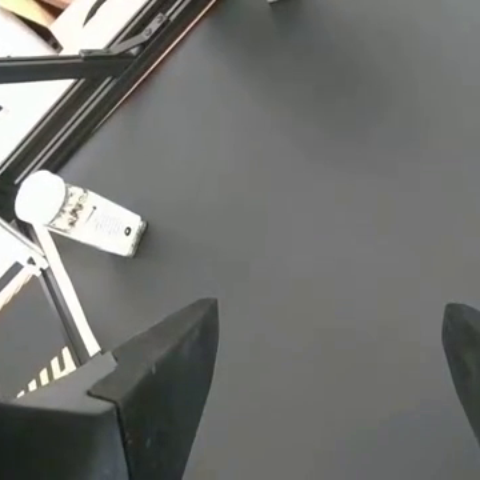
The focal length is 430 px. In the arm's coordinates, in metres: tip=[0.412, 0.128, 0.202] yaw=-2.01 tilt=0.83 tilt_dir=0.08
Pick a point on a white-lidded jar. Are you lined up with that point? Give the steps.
White-lidded jar: pixel (59, 206)
Going straight down, the gripper lands at: (460, 362)
Gap right in the image ≈ -0.281 m
Gap up in the image ≈ 0.124 m
Image right, in the arm's axes = (cos(yaw), sin(yaw)) = (cos(-2.01), sin(-2.01)) = (-0.425, -0.905)
Image up, in the arm's axes = (-sin(yaw), cos(yaw)) = (0.905, -0.425)
Move = gap right × image right + gap up × image up = -0.281 × (-0.425, -0.905) + 0.124 × (0.905, -0.425) = (0.232, 0.202) m
Target = tip + move = (0.412, 0.128) + (0.232, 0.202) = (0.644, 0.330) m
Length of the move = √(0.232² + 0.202²) = 0.308 m
Lined up (within 0.02 m)? 0.308 ≥ 0.02, so no
